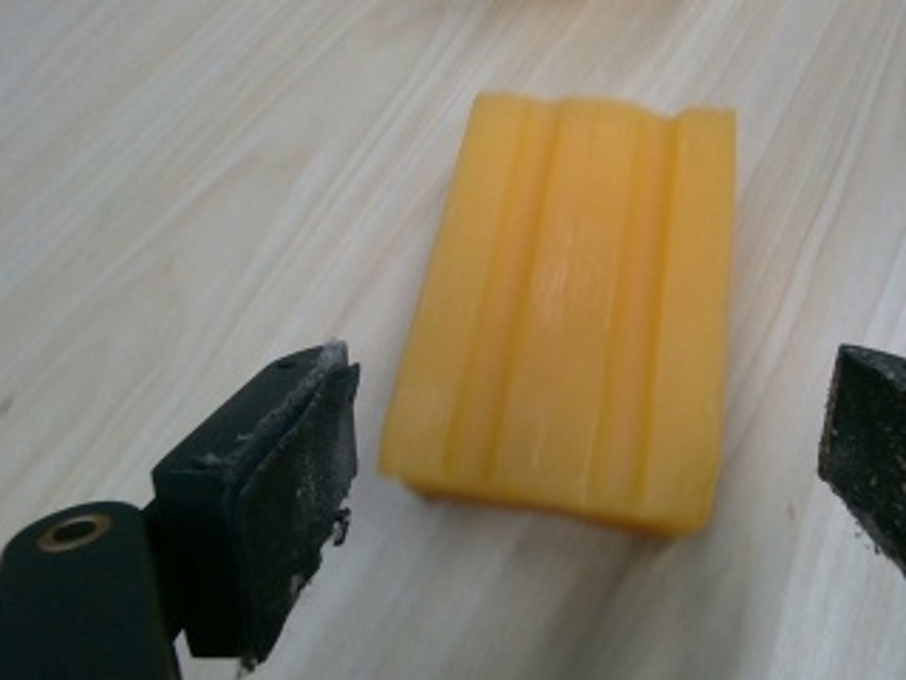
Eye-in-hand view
> Tell me how far into the scene the orange block sits, measured from the camera.
A. 13.9 centimetres
B. 30.0 centimetres
C. 64.7 centimetres
A
> gripper aperture needed for the orange block?
A. 13.3 centimetres
B. 3.6 centimetres
C. 25.3 centimetres
D. 6.9 centimetres
D
